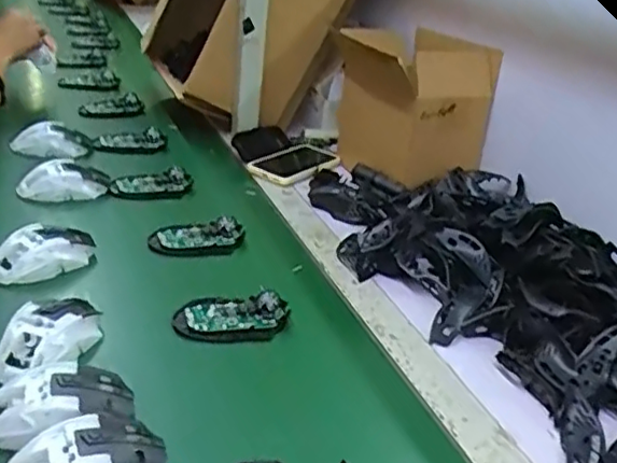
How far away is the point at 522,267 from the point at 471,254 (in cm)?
6.1

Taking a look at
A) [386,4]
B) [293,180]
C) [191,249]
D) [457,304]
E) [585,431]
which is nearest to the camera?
[585,431]

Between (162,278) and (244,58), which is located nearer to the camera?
(162,278)

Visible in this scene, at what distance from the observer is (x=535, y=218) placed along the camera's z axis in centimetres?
79.0

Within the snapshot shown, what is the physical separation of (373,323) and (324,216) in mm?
253

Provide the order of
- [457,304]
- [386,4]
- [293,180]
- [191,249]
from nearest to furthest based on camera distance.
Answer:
1. [457,304]
2. [191,249]
3. [293,180]
4. [386,4]

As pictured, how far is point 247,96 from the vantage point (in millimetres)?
1121

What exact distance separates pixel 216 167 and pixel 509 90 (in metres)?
0.471

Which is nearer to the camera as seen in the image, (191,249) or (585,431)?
(585,431)

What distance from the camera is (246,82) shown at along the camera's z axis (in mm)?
1105

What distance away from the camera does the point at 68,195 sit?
91.7cm

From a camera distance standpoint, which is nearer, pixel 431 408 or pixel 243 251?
pixel 431 408

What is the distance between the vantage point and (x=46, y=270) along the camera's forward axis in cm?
73.0

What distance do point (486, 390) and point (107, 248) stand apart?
1.518 feet

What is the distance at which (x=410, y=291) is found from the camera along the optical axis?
77.9 cm

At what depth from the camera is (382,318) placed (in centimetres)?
73.4

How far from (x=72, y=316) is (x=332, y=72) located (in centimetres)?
76.0

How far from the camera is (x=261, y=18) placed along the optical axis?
3.515ft

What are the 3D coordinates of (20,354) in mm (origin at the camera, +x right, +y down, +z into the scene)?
(-252, 108, 589)

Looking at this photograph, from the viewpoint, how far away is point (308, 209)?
969 millimetres

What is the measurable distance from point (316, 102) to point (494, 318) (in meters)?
0.643

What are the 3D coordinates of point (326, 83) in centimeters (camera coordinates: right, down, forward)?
(3.4, -27.4, 123.6)

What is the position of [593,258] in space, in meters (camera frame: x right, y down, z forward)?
(0.324, 0.031, 0.756)
